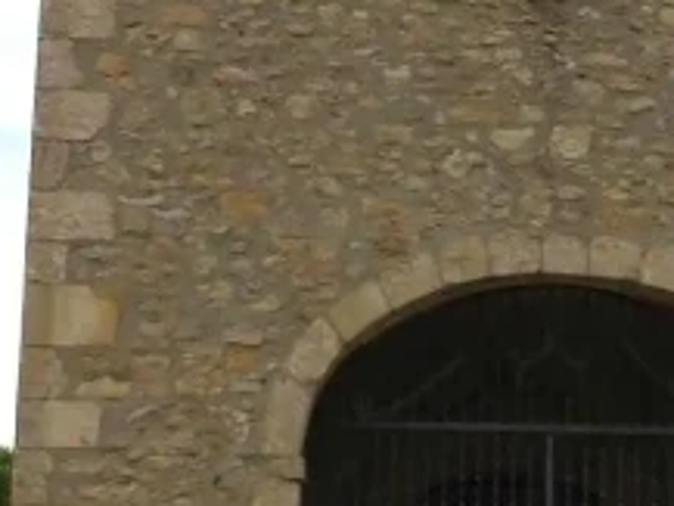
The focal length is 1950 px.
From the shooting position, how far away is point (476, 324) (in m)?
8.66

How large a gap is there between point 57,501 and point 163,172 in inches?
54.2

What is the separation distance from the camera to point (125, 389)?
7897 mm

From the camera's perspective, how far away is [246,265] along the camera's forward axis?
799 cm

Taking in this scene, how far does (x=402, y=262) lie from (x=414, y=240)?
0.35ft

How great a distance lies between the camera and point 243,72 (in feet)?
26.8

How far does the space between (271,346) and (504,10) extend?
5.69 ft

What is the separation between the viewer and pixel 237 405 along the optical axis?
7.88m

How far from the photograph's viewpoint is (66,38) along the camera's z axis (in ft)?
26.8

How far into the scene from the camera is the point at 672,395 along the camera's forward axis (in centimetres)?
844

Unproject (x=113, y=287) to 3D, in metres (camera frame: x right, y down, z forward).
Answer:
(-0.89, 0.13, 7.97)

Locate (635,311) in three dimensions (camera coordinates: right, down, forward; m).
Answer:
(1.31, 0.26, 8.54)

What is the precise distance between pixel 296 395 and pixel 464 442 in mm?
1146

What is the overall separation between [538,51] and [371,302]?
4.27ft

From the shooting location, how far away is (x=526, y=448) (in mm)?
8847

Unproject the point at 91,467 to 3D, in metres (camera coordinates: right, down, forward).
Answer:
(-0.95, 0.83, 7.82)

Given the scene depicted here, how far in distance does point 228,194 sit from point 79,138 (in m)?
0.65

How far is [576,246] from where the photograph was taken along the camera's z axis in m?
7.99
